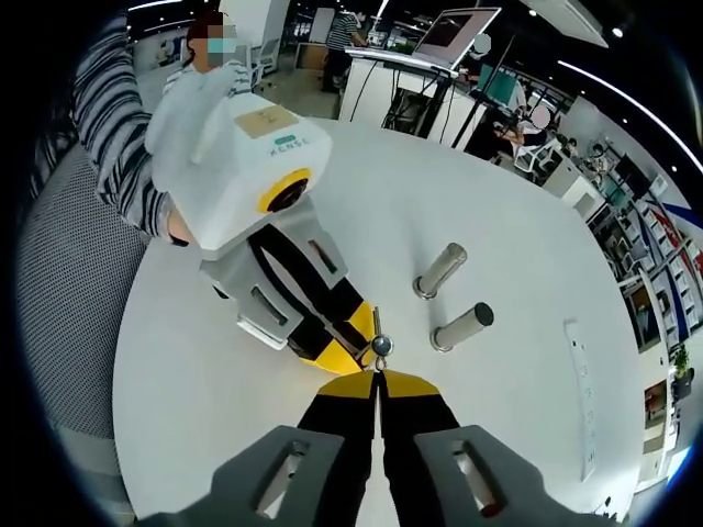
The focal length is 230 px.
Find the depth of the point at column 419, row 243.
26.5 centimeters.
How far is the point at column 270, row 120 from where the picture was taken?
6.9 centimeters.
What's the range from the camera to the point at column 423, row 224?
28.6 centimeters.
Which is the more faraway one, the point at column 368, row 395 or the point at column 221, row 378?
The point at column 221, row 378.
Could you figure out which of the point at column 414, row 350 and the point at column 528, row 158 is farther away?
The point at column 528, row 158.
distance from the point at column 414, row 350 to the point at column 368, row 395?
11.9 centimeters.
